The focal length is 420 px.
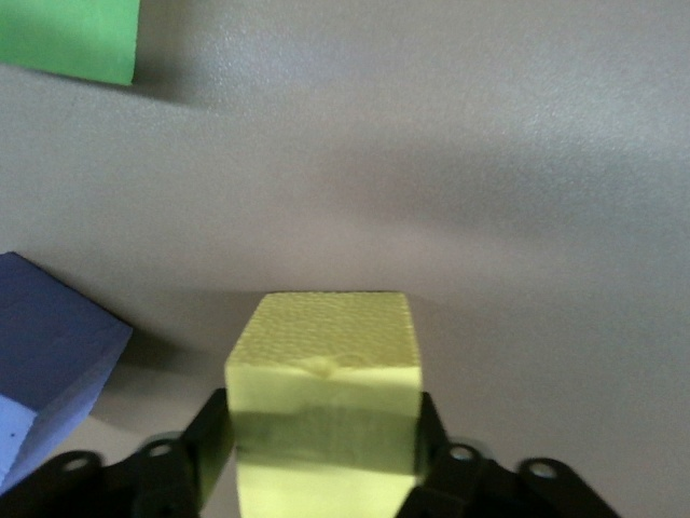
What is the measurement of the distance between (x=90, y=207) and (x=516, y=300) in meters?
0.18

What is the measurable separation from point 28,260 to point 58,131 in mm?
59

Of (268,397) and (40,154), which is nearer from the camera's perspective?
(268,397)

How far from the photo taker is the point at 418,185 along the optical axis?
0.534 ft

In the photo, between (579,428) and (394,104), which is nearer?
(394,104)

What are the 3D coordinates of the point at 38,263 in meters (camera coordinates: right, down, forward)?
(-0.134, 0.000, 0.179)

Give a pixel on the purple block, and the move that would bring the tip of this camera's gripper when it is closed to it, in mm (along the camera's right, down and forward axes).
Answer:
(49, 355), offset (-98, -29, -14)

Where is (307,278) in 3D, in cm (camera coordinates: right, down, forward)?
(-1.7, 0.6, 17.7)

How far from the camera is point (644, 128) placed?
0.15 metres

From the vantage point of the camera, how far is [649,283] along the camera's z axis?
0.17m

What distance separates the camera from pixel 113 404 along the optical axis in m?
0.20

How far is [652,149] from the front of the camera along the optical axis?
15.6cm

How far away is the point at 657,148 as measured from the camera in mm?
155

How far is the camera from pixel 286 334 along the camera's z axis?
14.3cm

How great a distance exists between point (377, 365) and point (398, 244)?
0.197 feet

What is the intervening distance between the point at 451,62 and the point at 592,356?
139 mm

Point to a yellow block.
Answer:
[322, 378]

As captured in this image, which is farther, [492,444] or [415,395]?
[492,444]

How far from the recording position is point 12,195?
0.557 ft
